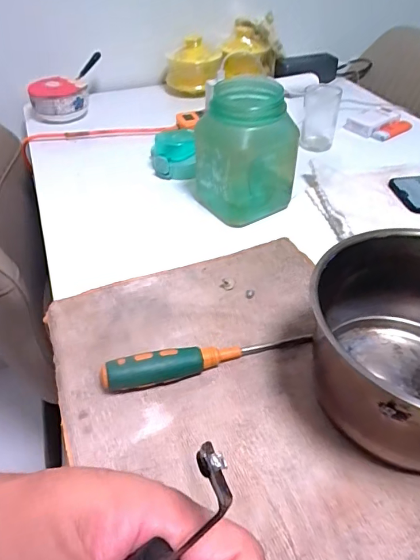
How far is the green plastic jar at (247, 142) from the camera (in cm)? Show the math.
Opposite edges: (245, 76), (245, 226)
True size: about 19.0 cm
Size in pixels = 226 - 76 = 150 px
Focal length: about 430 px
Depth = focal length * true size / size in pixels = 430 * 19.0 / 150 = 54.5 cm
